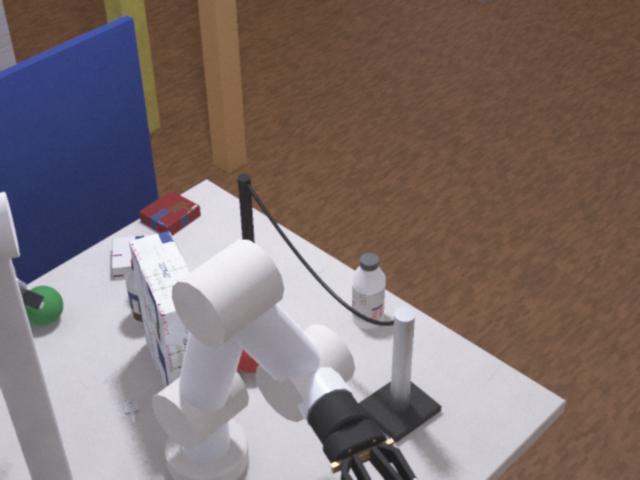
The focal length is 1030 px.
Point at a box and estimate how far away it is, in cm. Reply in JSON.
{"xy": [170, 213], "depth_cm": 190.7}
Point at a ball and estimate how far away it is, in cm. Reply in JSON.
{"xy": [49, 308], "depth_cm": 168.5}
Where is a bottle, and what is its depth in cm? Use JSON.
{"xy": [368, 291], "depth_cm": 165.5}
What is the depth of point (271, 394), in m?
1.370
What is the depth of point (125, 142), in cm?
208.7
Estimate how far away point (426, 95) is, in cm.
336.4
